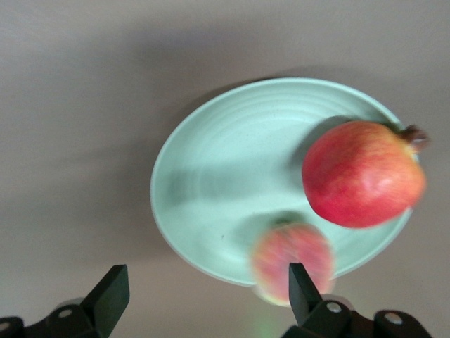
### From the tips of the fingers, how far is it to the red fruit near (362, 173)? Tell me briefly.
The red fruit near (362, 173) is located 10.6 cm from the end effector's fingertips.

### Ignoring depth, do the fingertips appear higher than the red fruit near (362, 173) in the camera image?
No.

